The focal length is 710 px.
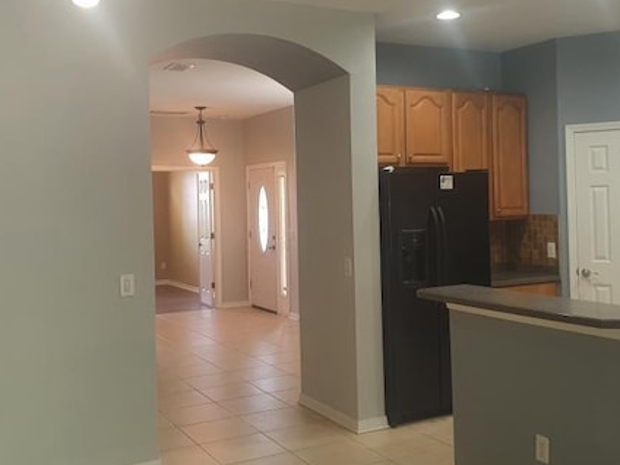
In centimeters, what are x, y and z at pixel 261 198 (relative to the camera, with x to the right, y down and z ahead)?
(-70, -49, 1020)

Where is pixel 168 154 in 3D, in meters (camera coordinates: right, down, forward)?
(-1.95, -1.09, 9.88)

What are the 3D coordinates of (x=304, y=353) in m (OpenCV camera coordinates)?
(-0.04, 0.90, 5.32)

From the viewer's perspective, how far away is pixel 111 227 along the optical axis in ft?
12.9

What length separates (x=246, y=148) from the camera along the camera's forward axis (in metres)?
10.5

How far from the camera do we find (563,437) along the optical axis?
10.2 feet

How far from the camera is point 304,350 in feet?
17.4

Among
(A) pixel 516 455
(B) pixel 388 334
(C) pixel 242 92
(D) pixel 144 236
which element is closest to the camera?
(A) pixel 516 455

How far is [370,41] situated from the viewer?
4.67m

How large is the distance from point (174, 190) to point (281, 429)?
30.1 ft

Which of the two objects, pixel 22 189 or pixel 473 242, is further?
pixel 473 242

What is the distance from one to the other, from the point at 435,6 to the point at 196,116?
5913mm

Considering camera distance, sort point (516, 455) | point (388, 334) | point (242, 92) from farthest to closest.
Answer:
point (242, 92)
point (388, 334)
point (516, 455)

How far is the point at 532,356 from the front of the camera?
3.21m

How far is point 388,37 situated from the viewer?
212 inches

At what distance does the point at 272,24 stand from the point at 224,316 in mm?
6021

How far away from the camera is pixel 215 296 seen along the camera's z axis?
1055 cm

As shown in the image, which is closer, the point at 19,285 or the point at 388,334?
the point at 19,285

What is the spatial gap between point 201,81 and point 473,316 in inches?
175

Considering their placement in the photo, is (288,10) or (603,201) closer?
(288,10)

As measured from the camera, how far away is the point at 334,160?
4.83 meters

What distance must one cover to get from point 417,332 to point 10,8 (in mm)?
3117

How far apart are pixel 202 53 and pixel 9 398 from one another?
2326mm
